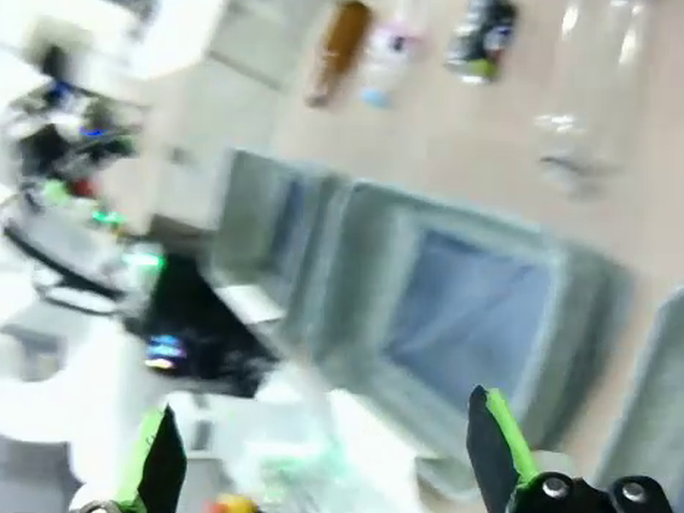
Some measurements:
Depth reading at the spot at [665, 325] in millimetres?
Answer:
278
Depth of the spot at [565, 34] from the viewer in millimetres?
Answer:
493
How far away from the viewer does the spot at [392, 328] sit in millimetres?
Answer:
574
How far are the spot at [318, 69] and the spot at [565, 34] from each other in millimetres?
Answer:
444
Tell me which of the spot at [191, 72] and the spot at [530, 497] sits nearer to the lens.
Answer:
spot at [530, 497]
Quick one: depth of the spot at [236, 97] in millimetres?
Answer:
1955
